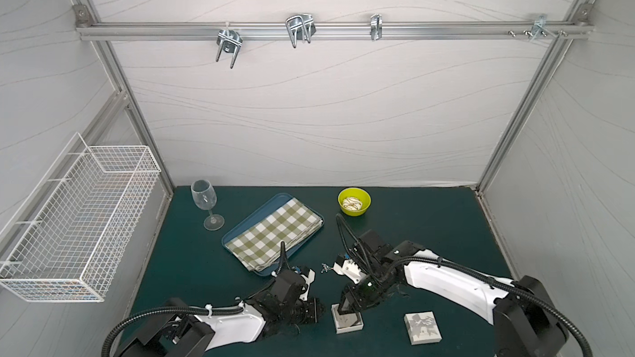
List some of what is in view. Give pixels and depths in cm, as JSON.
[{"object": "white wire basket", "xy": [70, 239], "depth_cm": 70.0}, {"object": "green checked cloth", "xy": [257, 248], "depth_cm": 105.9}, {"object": "white striped item in bowl", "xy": [352, 203], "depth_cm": 115.4}, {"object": "yellow-green plastic bowl", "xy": [364, 196], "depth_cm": 116.5}, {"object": "blue rectangular tray", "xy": [257, 218], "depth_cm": 114.1}, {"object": "clear wine glass", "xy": [203, 193], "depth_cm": 99.7}]
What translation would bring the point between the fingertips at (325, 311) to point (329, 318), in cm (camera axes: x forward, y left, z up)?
1.6, -1.3, -2.3
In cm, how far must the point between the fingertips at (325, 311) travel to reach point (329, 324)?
4.1
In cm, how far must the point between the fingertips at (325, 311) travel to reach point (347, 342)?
10.0
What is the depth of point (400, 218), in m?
1.180
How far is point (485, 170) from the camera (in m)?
1.210
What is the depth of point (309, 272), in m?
0.864
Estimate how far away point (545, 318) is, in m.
0.481
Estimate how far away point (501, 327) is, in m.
0.468
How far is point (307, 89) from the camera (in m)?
0.948
